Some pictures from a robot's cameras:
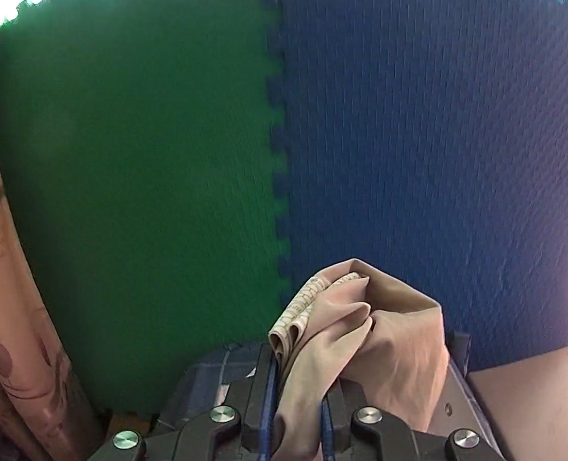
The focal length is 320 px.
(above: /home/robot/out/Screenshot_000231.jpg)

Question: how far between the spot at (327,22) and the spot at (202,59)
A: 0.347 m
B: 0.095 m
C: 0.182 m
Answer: C: 0.182 m

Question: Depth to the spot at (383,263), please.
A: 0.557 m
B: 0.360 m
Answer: A: 0.557 m

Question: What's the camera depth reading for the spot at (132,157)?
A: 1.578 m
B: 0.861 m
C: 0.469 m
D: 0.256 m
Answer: C: 0.469 m

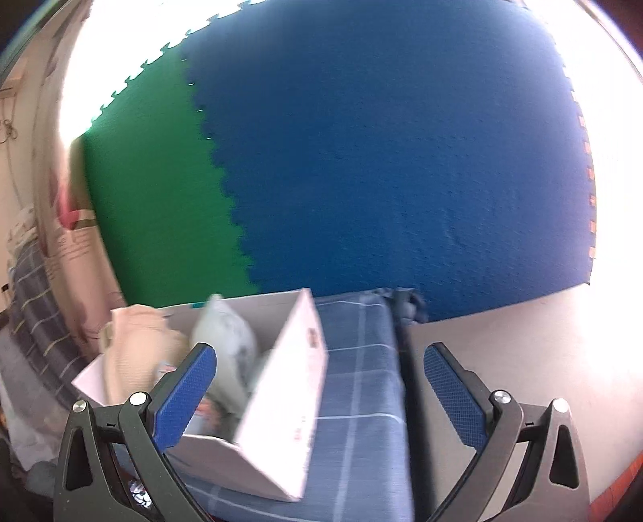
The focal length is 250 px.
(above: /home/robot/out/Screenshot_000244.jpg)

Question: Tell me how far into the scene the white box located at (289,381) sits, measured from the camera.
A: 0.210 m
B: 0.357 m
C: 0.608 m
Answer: A: 0.210 m

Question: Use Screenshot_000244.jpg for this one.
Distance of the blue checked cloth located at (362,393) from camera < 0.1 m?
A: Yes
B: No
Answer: B: No

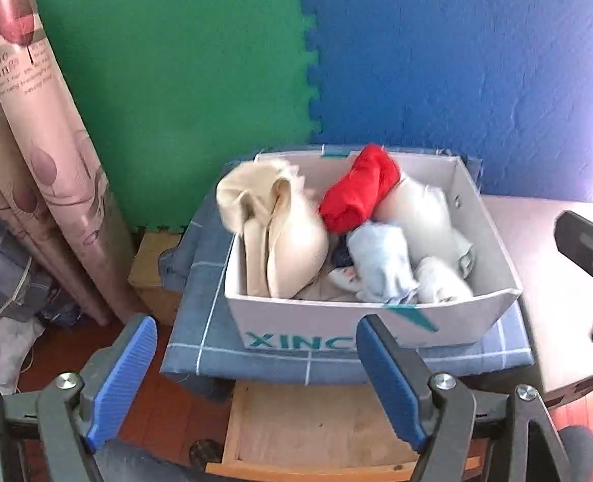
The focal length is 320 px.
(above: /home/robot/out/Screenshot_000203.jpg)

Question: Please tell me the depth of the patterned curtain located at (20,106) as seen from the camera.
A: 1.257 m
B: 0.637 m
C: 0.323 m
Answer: C: 0.323 m

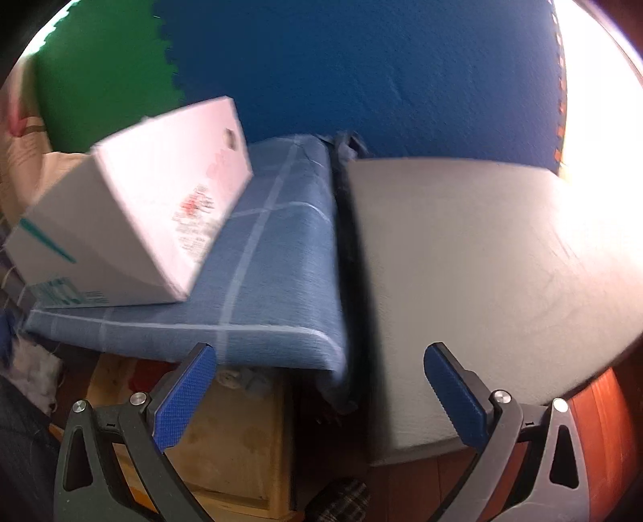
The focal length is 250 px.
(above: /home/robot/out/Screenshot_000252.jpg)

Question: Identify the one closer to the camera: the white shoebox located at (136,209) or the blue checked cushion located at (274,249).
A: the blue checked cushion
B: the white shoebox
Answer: B: the white shoebox

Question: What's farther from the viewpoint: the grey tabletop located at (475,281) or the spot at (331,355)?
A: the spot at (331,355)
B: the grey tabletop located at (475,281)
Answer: B: the grey tabletop located at (475,281)

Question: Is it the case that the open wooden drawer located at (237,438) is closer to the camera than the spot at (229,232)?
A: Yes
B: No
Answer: B: No

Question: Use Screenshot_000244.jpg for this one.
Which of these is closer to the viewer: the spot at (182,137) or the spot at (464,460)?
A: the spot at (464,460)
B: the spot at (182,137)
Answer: A: the spot at (464,460)

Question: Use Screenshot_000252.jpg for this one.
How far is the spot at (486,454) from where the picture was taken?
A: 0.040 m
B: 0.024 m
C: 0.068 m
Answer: A: 0.040 m

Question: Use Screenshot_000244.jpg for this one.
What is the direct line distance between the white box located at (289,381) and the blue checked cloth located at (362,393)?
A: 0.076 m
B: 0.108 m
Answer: B: 0.108 m

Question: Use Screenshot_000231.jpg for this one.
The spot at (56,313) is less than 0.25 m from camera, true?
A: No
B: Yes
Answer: A: No

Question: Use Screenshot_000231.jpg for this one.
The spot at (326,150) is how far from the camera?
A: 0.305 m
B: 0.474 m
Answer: B: 0.474 m

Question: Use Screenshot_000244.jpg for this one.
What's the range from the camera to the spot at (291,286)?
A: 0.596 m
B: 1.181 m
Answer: A: 0.596 m

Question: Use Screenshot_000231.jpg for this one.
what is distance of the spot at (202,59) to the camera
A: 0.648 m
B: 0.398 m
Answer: B: 0.398 m

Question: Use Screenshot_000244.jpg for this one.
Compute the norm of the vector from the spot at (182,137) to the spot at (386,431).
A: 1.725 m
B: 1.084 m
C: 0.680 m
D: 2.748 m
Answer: C: 0.680 m

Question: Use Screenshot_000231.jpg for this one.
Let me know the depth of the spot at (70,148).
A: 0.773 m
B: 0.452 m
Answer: B: 0.452 m

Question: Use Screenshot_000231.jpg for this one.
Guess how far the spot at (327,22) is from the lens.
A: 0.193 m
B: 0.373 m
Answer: B: 0.373 m

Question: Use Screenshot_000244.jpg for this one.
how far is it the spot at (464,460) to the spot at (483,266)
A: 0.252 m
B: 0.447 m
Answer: B: 0.447 m

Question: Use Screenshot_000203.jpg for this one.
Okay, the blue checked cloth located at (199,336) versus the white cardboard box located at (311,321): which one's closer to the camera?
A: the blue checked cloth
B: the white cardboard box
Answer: B: the white cardboard box

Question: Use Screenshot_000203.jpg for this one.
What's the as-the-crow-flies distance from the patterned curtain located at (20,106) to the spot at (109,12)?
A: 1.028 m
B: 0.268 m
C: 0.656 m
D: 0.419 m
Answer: B: 0.268 m

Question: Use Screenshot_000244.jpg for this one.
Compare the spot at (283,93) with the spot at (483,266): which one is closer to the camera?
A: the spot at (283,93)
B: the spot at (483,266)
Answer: A: the spot at (283,93)

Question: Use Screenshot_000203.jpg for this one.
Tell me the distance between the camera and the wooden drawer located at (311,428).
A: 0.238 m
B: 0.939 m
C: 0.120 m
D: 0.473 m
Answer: D: 0.473 m

